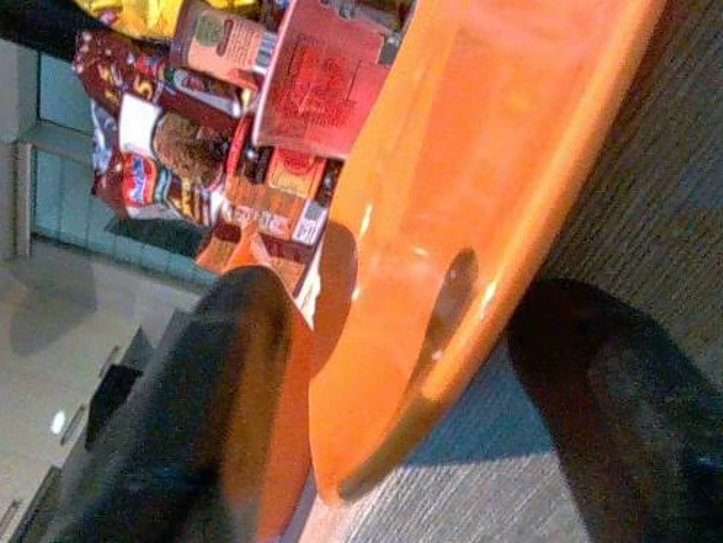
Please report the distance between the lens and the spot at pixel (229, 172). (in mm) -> 523
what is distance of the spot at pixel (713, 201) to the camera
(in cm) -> 8.2
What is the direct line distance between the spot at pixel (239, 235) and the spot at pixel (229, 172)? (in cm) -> 6.3
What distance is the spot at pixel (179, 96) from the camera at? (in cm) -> 50.0
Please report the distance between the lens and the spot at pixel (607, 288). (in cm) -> 9.2
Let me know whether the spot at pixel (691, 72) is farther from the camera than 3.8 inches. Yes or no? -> no
